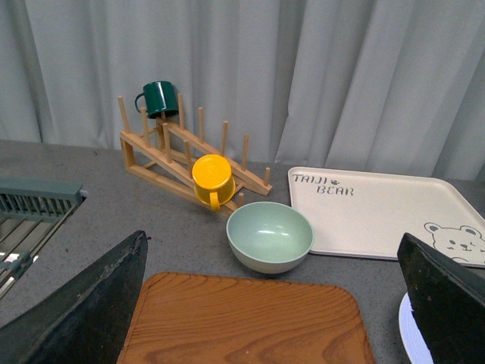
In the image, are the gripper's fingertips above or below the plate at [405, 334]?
Above

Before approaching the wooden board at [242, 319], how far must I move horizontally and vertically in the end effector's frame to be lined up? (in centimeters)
Left by 0.9 cm / down by 27.5 cm

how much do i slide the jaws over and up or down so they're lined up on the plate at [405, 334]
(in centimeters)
Right by 19.0 cm / down by 27.1 cm

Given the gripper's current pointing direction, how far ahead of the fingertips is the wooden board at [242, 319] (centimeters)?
17.1 cm

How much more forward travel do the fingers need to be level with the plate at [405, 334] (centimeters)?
14.8 cm

